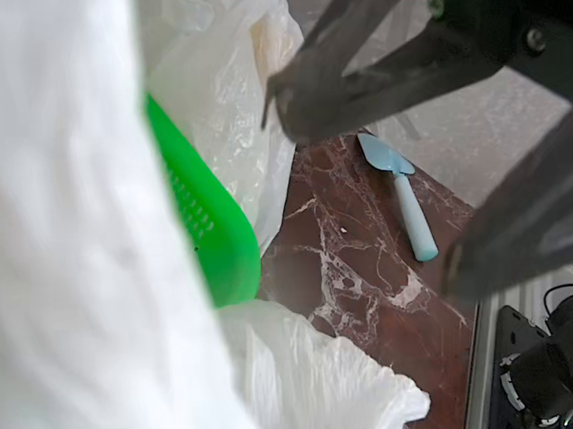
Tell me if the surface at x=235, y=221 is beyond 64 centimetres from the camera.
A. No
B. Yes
A
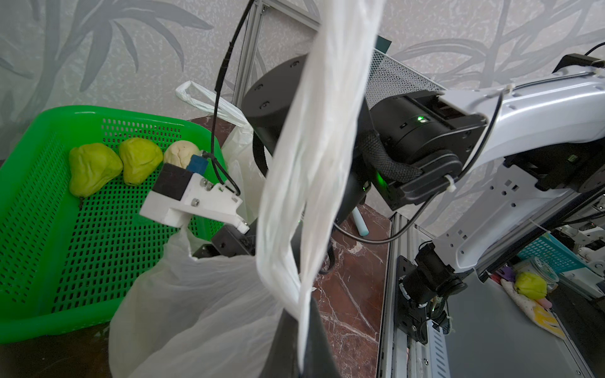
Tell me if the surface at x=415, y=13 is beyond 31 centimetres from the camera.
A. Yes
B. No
A
